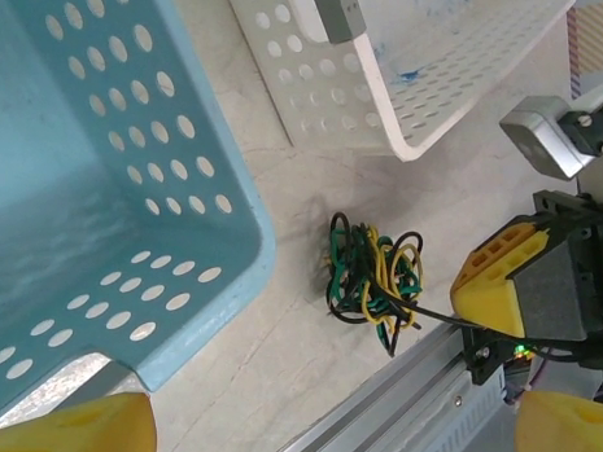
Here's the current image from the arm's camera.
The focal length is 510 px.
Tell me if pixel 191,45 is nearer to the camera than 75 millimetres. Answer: nope
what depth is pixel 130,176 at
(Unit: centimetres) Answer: 21.1 centimetres
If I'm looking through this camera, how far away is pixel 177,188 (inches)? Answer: 7.7 inches
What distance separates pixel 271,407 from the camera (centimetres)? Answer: 29.6 centimetres
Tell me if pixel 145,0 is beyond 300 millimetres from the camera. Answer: nope
